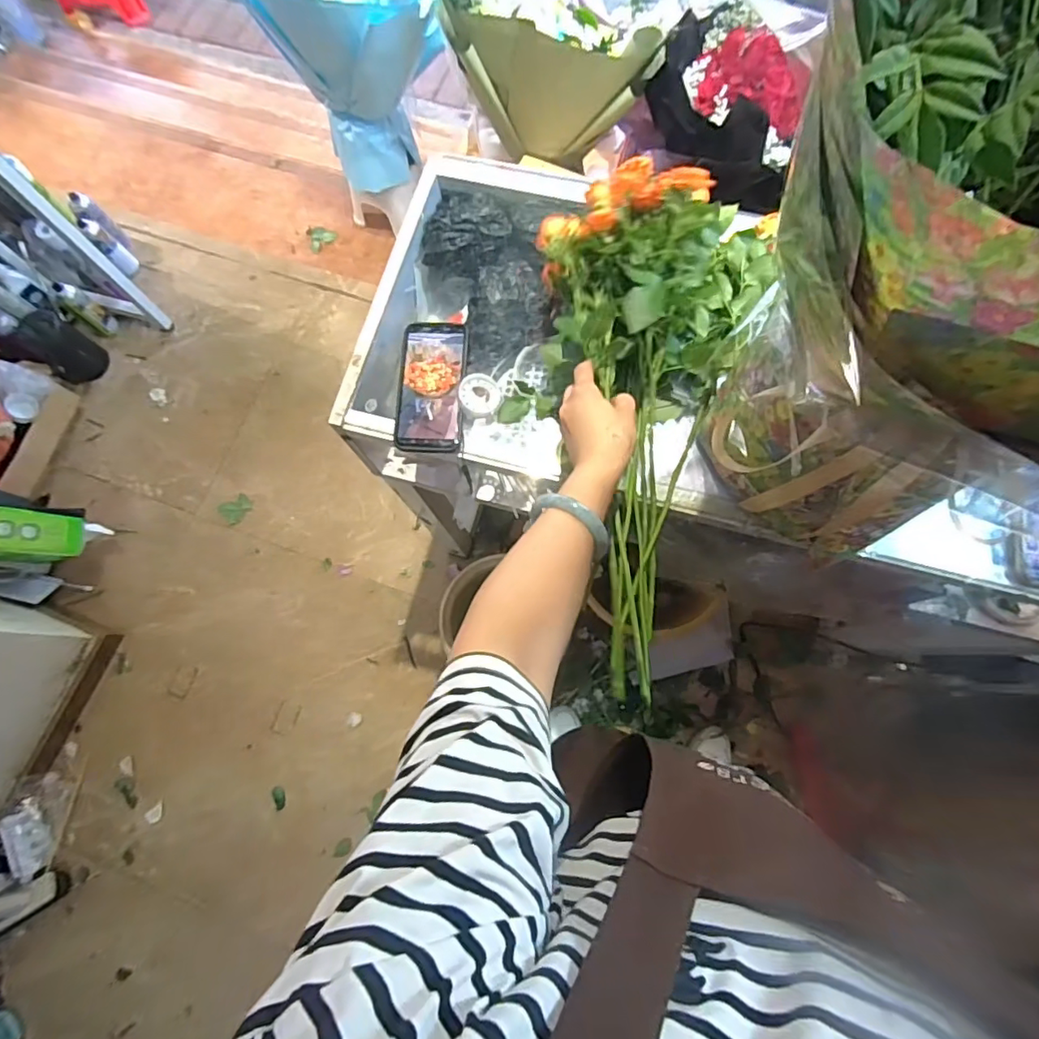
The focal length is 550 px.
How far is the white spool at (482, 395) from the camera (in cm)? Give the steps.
Opposite edges: (479, 373), (479, 418)
True size ~ 5.1 cm
Size in the image = 418 - 373 = 45 px
Distance from the camera = focal length * true size / size in the image = 550 * 5.1 / 45 = 62.3 cm
